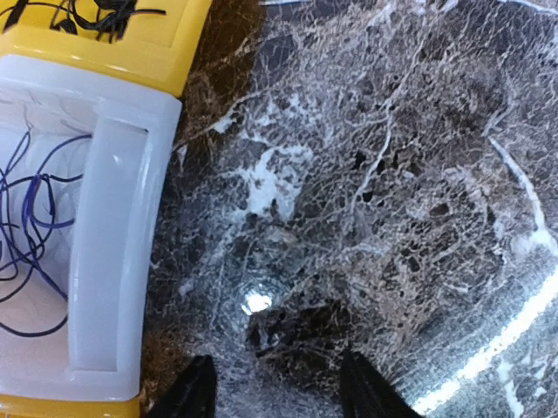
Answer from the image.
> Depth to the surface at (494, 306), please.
About 9.2 cm
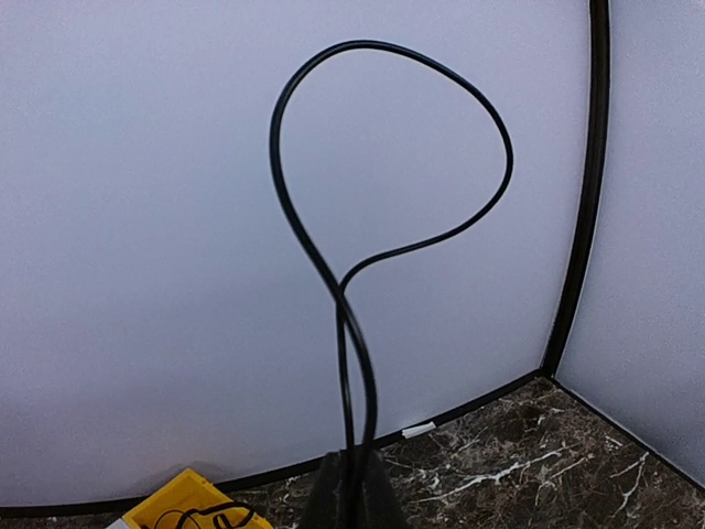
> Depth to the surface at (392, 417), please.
About 60.6 cm
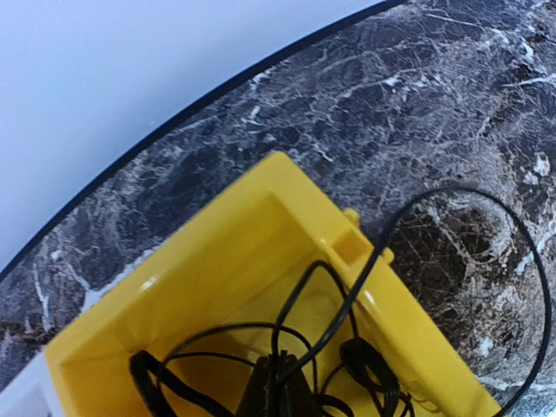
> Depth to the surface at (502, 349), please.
About 10.4 cm
